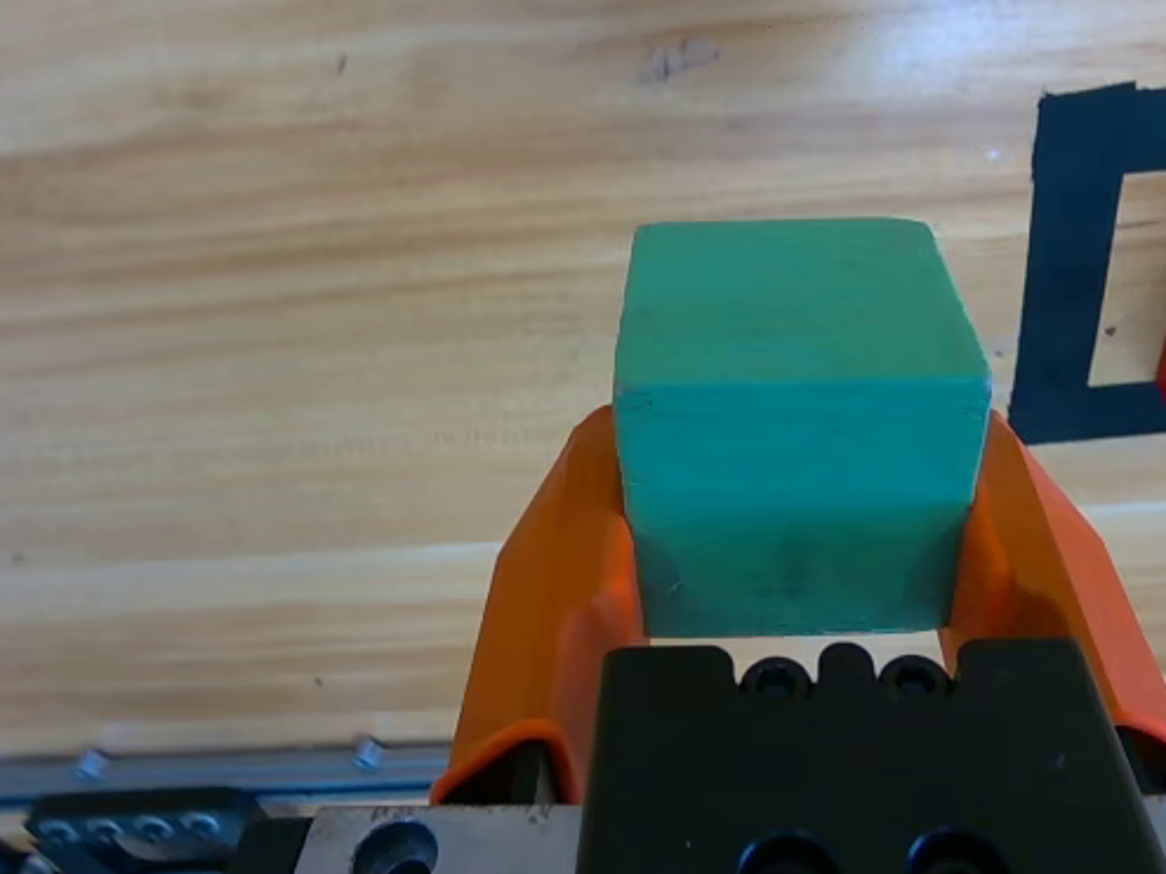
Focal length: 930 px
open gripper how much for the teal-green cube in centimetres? 4.0 cm
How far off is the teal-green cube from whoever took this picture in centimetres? 10.0 cm
